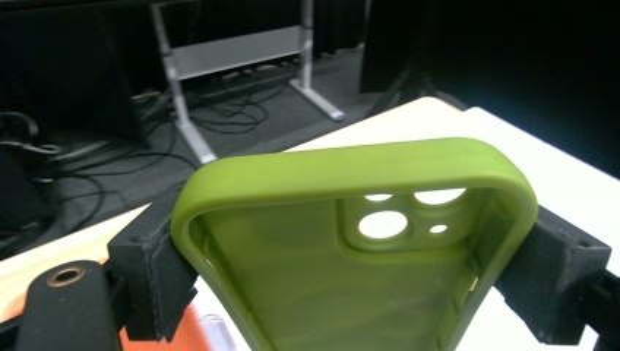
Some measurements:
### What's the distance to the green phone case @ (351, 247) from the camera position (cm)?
roughly 8.5 centimetres

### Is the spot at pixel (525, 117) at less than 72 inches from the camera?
yes

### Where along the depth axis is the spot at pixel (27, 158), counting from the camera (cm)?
roughly 112.2 centimetres

